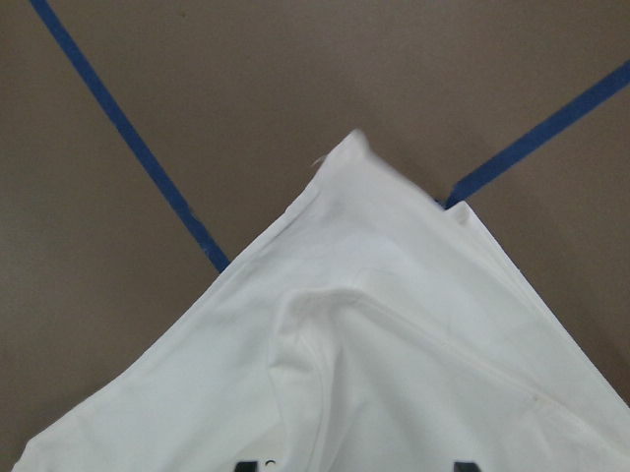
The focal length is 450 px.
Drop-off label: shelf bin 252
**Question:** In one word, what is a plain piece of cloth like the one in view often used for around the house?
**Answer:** Wiping

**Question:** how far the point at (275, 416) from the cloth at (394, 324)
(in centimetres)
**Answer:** Looks like 8.8 cm.

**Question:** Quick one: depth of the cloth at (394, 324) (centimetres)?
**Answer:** Around 24.6 cm.

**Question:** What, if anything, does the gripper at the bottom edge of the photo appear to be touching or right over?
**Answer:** White fabric

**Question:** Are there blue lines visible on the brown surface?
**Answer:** Yes, there are

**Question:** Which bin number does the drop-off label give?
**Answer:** Bin 252

